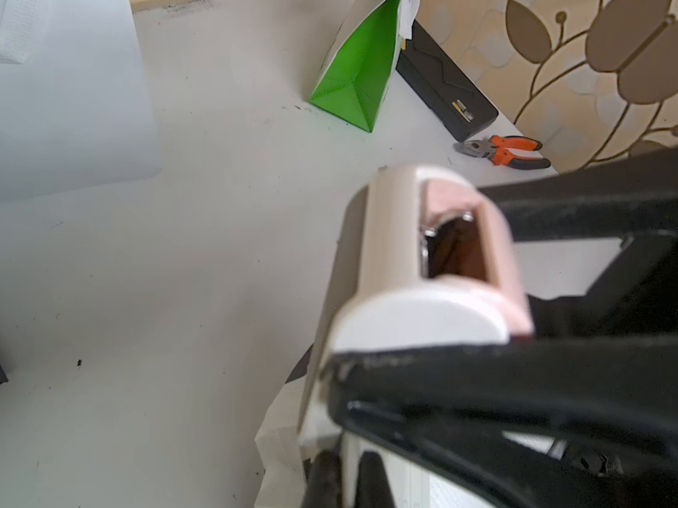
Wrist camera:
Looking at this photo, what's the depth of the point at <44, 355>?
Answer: Looks like 0.349 metres.
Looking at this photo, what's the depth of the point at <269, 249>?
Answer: Looks like 0.445 metres.
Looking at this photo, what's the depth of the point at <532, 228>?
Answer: Looks like 0.084 metres.
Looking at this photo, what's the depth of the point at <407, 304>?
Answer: Looks like 0.071 metres.
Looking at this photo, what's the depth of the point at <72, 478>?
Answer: Looks like 0.321 metres.
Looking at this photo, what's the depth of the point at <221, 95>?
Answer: Looks like 0.515 metres.
